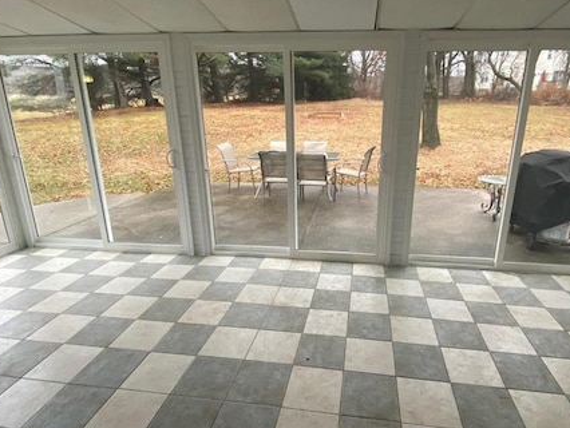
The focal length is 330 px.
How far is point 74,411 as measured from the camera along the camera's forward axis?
6.25ft

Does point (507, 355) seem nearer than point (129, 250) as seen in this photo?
Yes

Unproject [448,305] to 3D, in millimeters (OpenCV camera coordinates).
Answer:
(1341, 737, 2549)

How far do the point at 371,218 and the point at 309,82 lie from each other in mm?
1926

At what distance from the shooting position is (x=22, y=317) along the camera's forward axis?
2759 millimetres

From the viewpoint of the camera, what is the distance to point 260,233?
4075 millimetres

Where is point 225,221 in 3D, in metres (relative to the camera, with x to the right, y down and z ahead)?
(-0.72, 0.08, 4.39)

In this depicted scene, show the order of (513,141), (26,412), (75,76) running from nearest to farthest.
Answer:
(26,412)
(513,141)
(75,76)

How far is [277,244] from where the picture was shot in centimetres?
381

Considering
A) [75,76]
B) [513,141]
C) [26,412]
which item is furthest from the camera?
[75,76]

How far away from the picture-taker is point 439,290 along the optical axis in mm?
2760

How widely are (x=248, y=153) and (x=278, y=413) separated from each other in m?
2.83

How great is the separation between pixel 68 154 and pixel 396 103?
3.43m

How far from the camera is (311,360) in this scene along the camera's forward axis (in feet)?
6.85

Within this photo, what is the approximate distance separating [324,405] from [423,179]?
2246 mm

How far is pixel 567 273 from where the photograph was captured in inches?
113

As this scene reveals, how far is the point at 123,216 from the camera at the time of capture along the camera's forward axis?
173 inches

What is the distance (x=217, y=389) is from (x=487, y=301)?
2.15 meters

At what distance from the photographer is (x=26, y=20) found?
2.89 meters

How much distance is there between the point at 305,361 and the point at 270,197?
2.69m

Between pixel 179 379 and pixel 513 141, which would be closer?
pixel 179 379

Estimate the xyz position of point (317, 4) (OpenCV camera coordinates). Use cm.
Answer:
(24, -142, 218)

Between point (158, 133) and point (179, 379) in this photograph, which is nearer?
point (179, 379)
